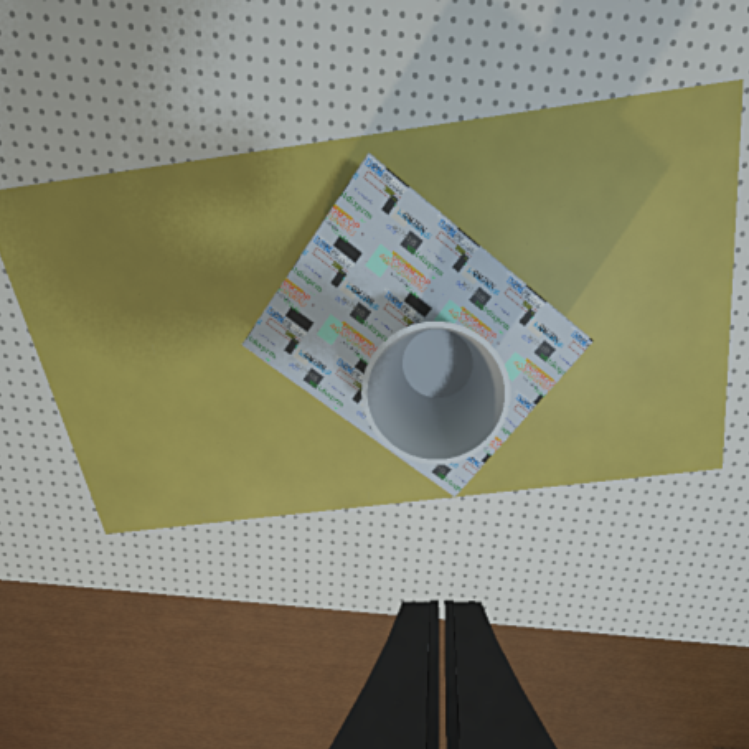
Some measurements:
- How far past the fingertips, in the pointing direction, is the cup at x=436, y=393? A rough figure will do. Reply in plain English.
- The axial distance from the jaws to the cup at x=436, y=393 is 24 cm.
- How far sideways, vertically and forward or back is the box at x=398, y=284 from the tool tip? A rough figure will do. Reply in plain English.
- My fingers reach the box at x=398, y=284 once I move 3 cm to the left, 5 cm up and 25 cm forward.
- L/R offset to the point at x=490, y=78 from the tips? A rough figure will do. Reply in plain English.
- The lateral offset of the point at x=490, y=78 from the gripper fingertips is 4 cm to the right.
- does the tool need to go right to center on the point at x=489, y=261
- yes
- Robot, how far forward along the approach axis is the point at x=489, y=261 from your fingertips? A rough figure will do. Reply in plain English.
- For the fingertips to be even with the point at x=489, y=261, the arm must advance 25 cm.
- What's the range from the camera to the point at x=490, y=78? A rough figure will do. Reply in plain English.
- Along the camera's viewing axis, the point at x=490, y=78 is 36 cm out.
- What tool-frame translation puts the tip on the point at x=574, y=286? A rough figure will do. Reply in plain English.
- Seen from the gripper's frame, the fingertips reach the point at x=574, y=286 by moving 12 cm to the right, 5 cm up and 34 cm forward.
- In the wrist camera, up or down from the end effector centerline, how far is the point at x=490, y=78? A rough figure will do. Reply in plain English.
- Viewed through the wrist-mounted camera, the point at x=490, y=78 is displaced vertically from the gripper's boresight by 21 cm up.
